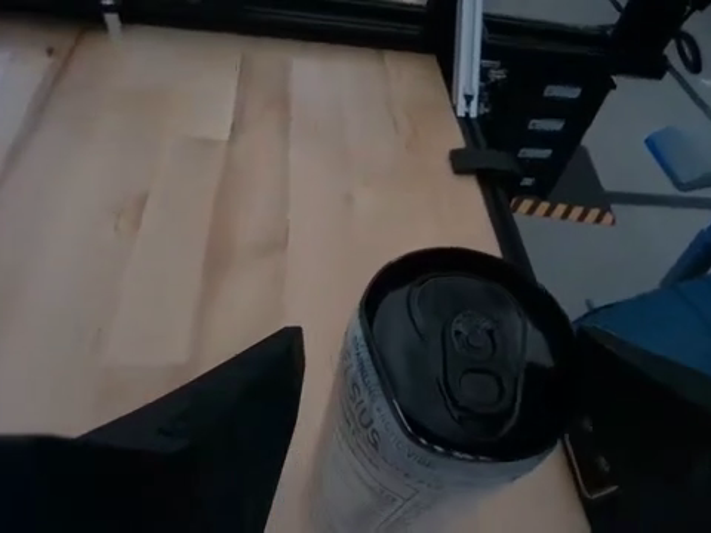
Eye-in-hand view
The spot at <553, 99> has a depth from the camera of 539 millimetres.
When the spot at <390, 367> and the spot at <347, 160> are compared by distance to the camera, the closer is the spot at <390, 367>.
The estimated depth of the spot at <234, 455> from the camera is 71 millimetres.
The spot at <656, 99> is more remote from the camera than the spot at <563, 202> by 636 millimetres.
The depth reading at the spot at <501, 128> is 566 millimetres.
